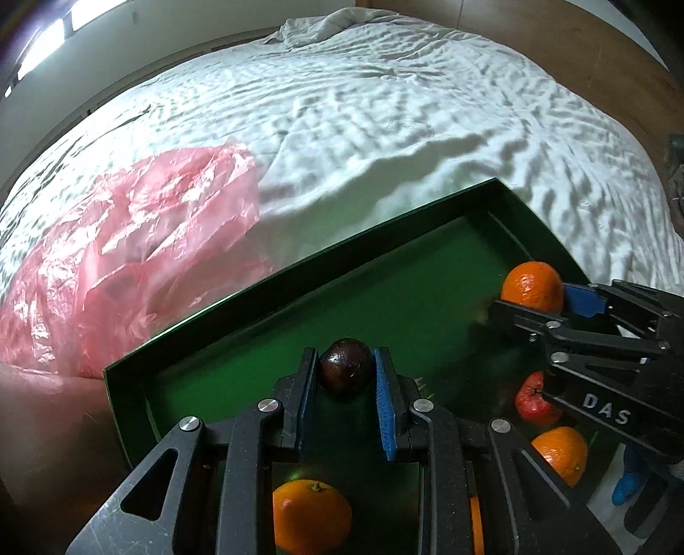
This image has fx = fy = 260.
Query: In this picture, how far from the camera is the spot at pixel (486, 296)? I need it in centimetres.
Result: 15.5
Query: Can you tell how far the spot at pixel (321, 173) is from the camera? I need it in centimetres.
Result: 19.5
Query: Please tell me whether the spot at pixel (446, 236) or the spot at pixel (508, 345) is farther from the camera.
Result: spot at pixel (446, 236)
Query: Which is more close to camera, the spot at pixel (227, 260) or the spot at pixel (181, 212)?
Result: spot at pixel (227, 260)
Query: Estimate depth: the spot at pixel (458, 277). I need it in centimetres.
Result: 16.0
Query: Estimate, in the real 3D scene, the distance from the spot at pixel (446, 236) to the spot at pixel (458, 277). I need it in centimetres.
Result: 3.4
